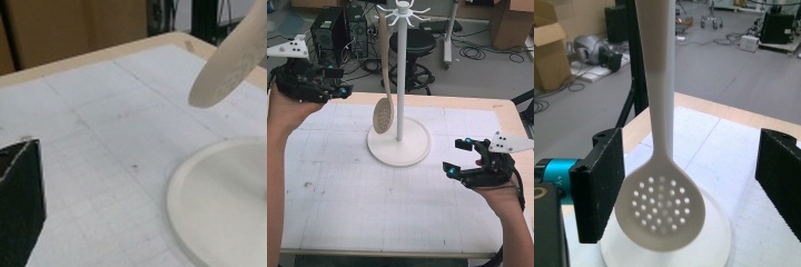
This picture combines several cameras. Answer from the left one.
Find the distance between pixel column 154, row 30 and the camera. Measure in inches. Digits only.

103.4

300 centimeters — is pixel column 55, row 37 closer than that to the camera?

Yep.

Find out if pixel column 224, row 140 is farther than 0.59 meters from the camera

Nope.

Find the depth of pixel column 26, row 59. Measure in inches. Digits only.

78.5

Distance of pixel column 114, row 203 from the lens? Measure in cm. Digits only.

37.4

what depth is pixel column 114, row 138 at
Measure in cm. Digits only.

47.7

